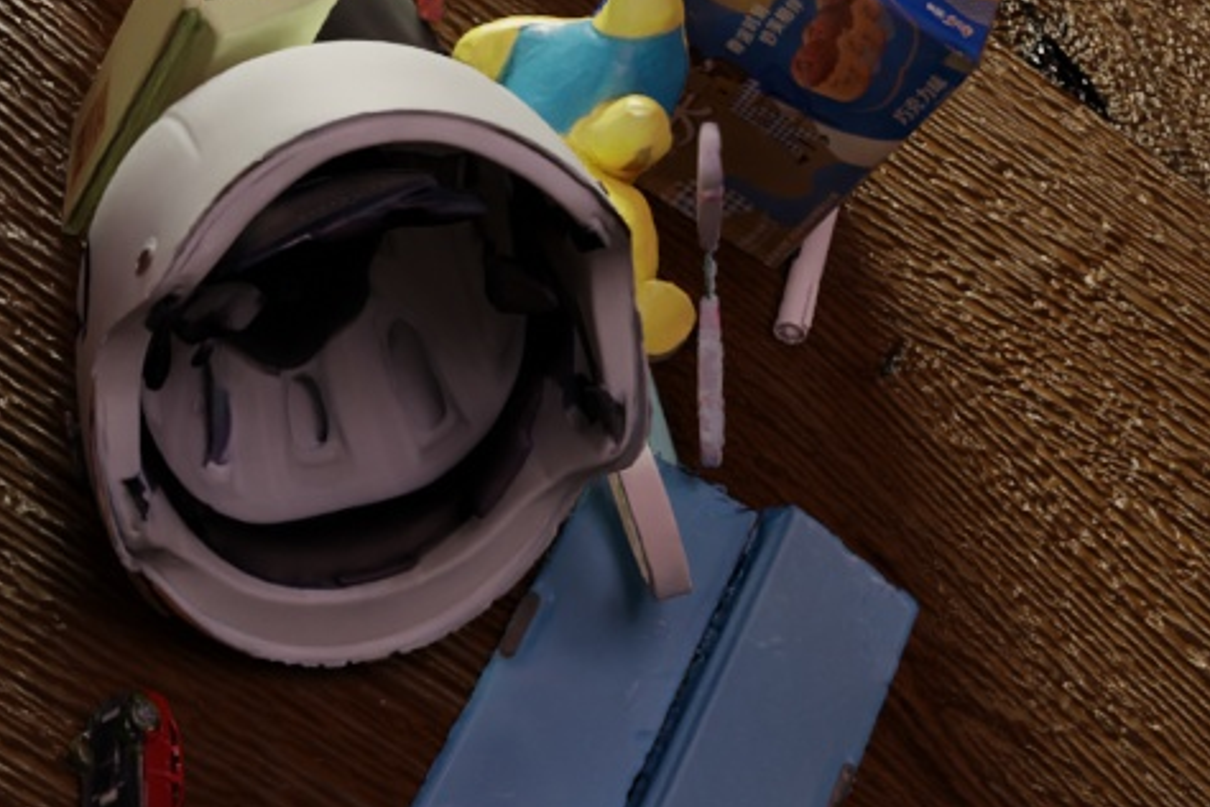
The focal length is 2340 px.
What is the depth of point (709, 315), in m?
1.12
